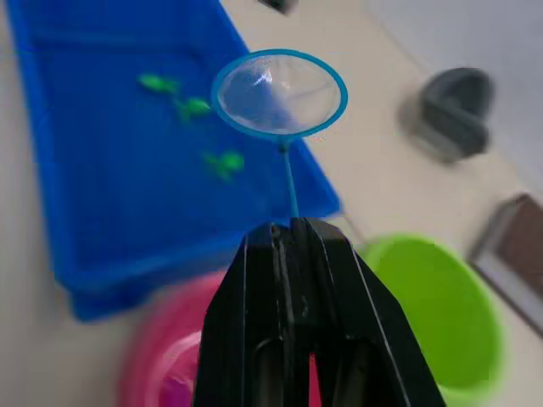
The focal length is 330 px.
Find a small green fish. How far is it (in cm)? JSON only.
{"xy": [157, 84], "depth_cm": 33.8}
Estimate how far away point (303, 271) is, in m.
0.069
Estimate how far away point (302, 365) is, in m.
0.061
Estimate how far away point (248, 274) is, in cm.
6.6
